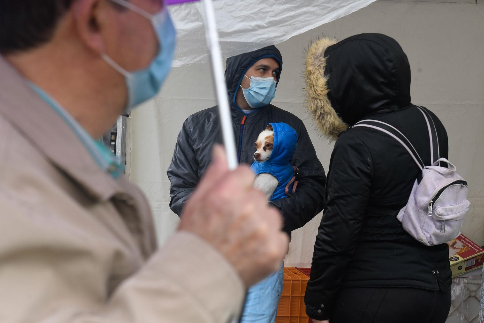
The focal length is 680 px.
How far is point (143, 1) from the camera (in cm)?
139.0
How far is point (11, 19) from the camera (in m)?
1.320
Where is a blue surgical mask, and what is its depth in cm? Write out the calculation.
Pixel: (259, 91)
Edges: (246, 102), (274, 80)
Apparent size = √((274 − 246)² + (102 − 80)²) = 36 px
Actual size ≈ 14.0 cm
Depth = focal length × actual size ÷ apparent size = 680 × 14.0 ÷ 36 = 264.4 cm
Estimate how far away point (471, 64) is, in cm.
355.2
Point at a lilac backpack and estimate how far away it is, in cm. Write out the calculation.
Pixel: (430, 192)
Edges: (418, 106), (448, 240)
Apparent size = √((448 − 418)² + (240 − 106)²) = 137 px
Actual size ≈ 42.9 cm
Depth = focal length × actual size ÷ apparent size = 680 × 42.9 ÷ 137 = 212.9 cm
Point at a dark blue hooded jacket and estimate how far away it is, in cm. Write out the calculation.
Pixel: (245, 139)
Edges: (181, 107), (323, 194)
Apparent size = √((323 − 181)² + (194 − 107)²) = 167 px
Actual size ≈ 66.1 cm
Depth = focal length × actual size ÷ apparent size = 680 × 66.1 ÷ 167 = 269.1 cm
